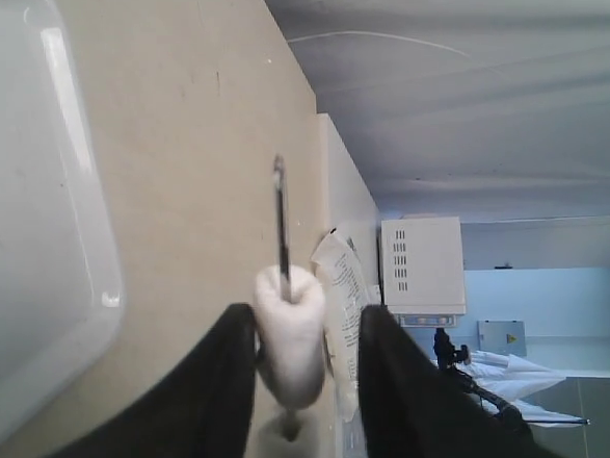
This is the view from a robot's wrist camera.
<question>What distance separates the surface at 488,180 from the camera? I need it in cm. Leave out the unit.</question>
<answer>168.7</answer>
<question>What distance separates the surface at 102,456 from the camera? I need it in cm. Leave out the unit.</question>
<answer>6.3</answer>
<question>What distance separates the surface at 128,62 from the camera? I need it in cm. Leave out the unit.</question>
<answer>33.4</answer>
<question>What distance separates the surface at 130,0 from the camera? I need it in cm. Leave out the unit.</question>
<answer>34.3</answer>
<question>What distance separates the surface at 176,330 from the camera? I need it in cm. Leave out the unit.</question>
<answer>37.0</answer>
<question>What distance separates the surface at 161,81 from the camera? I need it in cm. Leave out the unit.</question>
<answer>37.6</answer>
